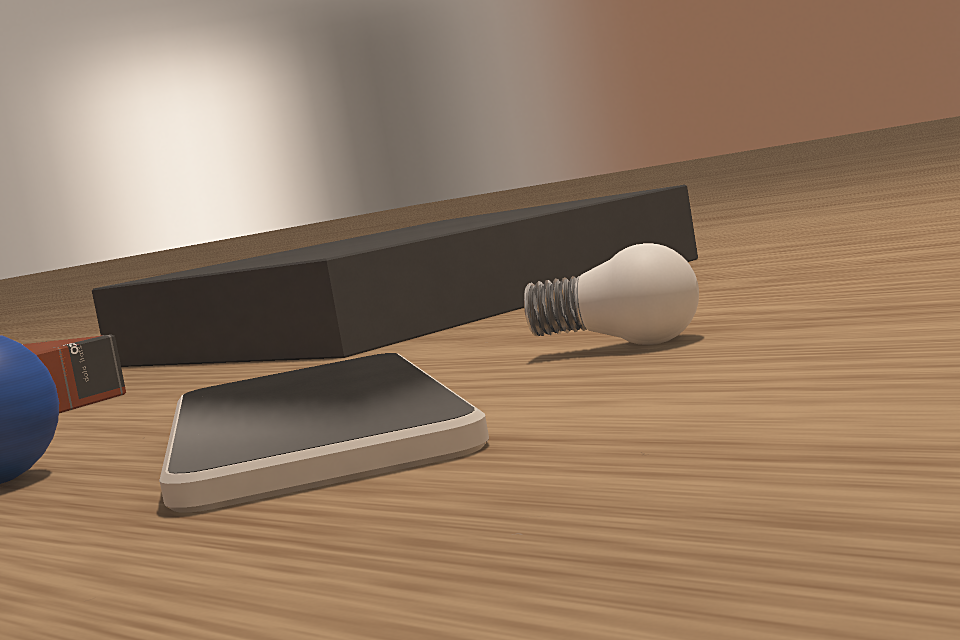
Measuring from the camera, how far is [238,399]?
1.171ft

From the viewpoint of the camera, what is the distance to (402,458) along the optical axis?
0.876 ft

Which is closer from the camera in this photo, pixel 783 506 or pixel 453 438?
pixel 783 506

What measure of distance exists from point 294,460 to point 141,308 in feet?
1.10

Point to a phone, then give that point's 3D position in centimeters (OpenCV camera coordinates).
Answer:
(312, 431), at (-3.7, 2.4, 28.4)

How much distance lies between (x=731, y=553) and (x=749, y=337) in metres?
0.19

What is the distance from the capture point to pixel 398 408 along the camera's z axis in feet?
0.97

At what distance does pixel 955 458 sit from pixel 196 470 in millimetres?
144

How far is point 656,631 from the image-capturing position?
0.15 m

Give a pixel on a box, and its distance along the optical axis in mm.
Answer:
(380, 282), 497 mm

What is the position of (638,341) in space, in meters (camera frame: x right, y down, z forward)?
(0.046, 0.006, 0.377)

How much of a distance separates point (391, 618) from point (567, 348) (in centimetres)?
23.7

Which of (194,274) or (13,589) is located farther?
(194,274)

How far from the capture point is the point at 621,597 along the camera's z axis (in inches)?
6.58

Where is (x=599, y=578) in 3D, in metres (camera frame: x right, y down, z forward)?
(0.016, 0.035, 0.176)

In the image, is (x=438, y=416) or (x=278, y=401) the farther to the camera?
(x=278, y=401)

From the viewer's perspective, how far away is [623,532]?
196mm

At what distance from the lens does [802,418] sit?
0.827 ft

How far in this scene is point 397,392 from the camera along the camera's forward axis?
320 mm
